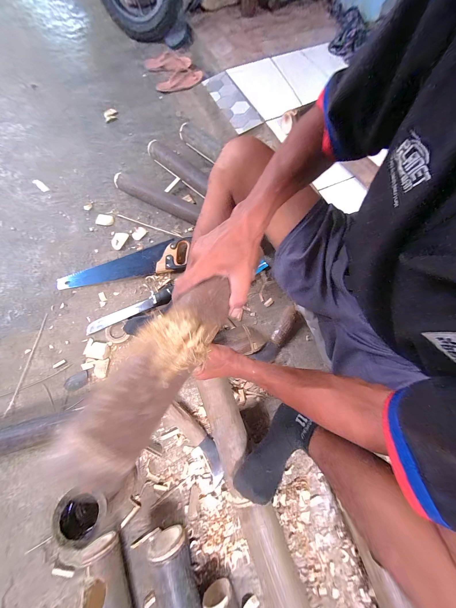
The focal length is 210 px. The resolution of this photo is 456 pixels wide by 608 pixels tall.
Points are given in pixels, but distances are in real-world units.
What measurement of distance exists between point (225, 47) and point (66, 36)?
95.4cm

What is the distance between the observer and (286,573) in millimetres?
442

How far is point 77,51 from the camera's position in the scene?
3.778 feet

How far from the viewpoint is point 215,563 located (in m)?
0.467

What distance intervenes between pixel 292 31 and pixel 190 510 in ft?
6.901

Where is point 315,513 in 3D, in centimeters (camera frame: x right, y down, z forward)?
(21.0, 50.1, 50.2)

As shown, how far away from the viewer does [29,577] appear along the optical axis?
1.506 ft

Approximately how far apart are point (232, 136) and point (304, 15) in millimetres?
1007

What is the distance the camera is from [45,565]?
0.466m

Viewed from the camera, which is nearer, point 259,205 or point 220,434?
point 259,205

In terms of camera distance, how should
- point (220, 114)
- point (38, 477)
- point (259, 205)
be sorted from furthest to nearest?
point (220, 114)
point (38, 477)
point (259, 205)

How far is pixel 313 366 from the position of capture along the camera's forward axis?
1.989 feet

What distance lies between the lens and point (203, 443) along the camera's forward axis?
0.544 meters

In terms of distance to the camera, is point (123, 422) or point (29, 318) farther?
point (29, 318)

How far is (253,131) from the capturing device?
88.8 centimetres

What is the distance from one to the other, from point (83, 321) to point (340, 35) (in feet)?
5.534

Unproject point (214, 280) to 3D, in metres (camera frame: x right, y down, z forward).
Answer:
(-0.019, -0.032, 0.282)

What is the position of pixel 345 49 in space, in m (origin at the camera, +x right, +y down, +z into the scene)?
(0.558, -1.207, 0.996)

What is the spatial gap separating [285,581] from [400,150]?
0.753 metres

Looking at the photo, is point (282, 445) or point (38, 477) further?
point (38, 477)

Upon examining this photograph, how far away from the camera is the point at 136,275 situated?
0.705m

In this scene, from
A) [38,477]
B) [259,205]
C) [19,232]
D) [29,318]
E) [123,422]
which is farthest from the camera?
[19,232]

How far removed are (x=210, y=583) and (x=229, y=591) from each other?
0.046m
